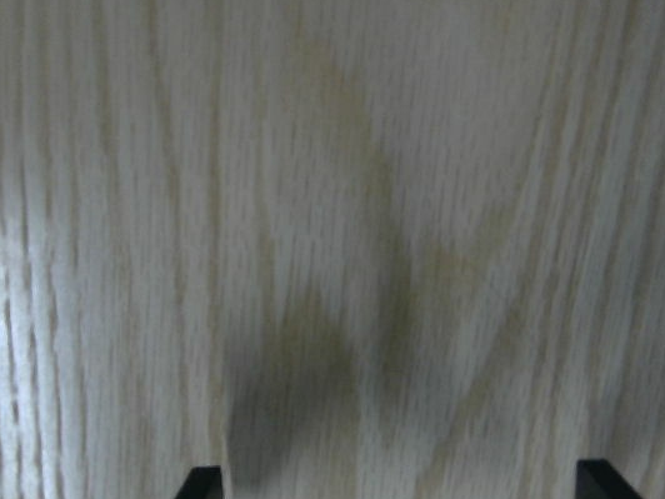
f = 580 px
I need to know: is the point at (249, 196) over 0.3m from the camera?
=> no
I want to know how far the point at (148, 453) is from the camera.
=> The depth is 16.9cm.
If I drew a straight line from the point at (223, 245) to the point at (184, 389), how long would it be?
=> About 4.3cm, straight-line.
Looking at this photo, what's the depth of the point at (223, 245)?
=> Maybe 16.0cm.
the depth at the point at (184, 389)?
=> It's about 16.6cm away.
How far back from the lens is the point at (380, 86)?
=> Approximately 15.6cm.
